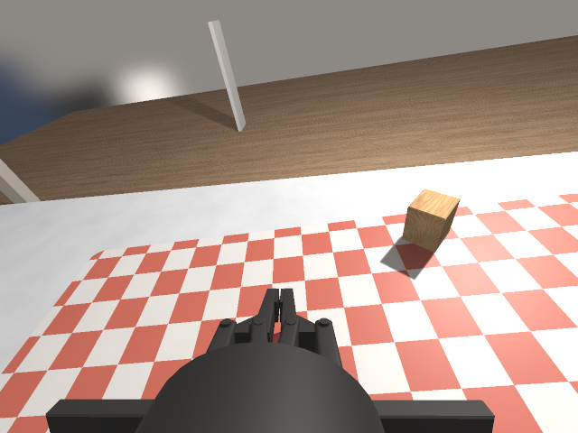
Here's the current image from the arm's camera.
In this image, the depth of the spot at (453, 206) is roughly 251 millimetres.
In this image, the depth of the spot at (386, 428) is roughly 75 millimetres.
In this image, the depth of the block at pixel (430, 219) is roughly 250 millimetres.
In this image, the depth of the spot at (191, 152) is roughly 2369 millimetres.
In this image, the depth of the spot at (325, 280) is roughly 264 millimetres.
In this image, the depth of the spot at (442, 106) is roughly 2292 millimetres.
